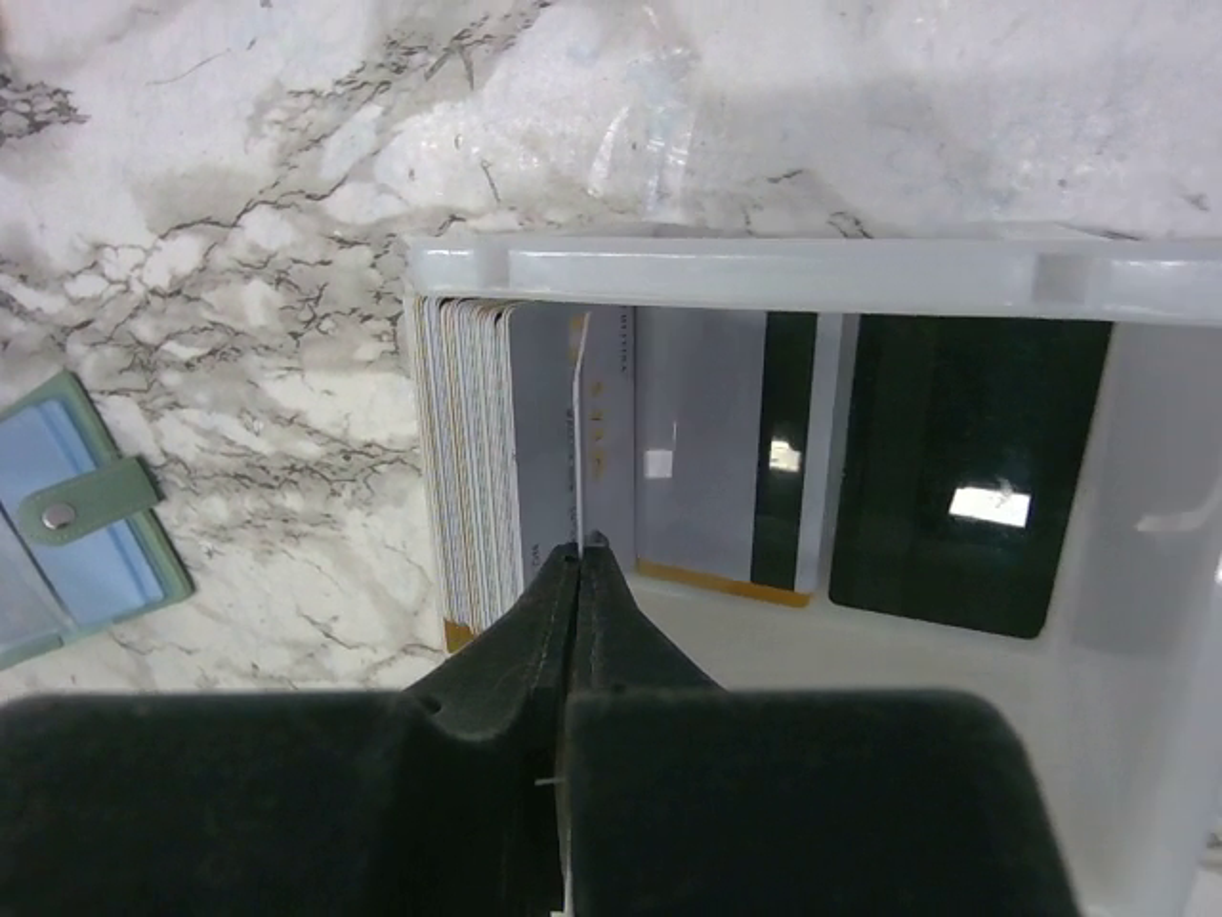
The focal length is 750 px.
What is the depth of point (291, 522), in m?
0.284
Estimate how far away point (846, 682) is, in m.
0.220
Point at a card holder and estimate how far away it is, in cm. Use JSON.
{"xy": [90, 562], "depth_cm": 31.8}
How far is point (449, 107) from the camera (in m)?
0.209
